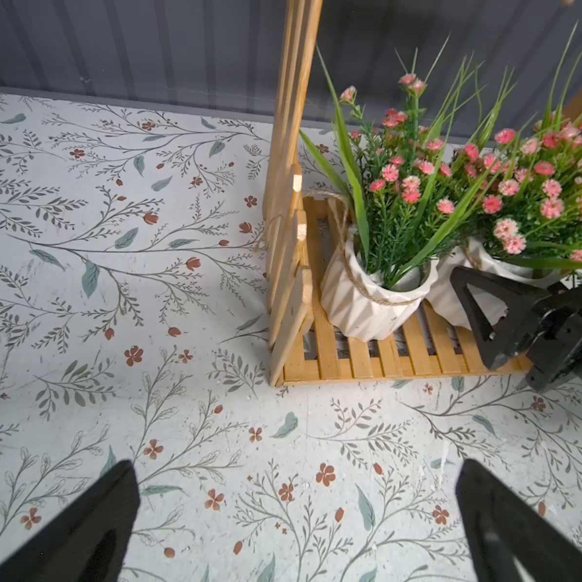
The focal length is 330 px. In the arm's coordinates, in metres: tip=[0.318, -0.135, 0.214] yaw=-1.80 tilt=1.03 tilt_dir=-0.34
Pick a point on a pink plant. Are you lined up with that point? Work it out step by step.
Pink plant: pixel (491, 202)
Going straight down, the gripper lands at: (251, 492)
Gap right in the image ≈ 0.149 m
Gap up in the image ≈ 0.162 m
Image right, in the arm's axes = (cos(yaw), sin(yaw)) = (cos(-1.80), sin(-1.80)) = (-0.227, -0.974)
Image up, in the arm's axes = (-sin(yaw), cos(yaw)) = (0.974, -0.227)
Move = gap right × image right + gap up × image up = 0.149 × (-0.227, -0.974) + 0.162 × (0.974, -0.227) = (0.124, -0.182) m
Target = tip + move = (0.318, -0.135) + (0.124, -0.182) = (0.442, -0.317) m
Length of the move = √(0.124² + (-0.182)²) = 0.220 m
Lined up (within 0.02 m)? 0.220 ≥ 0.02, so no
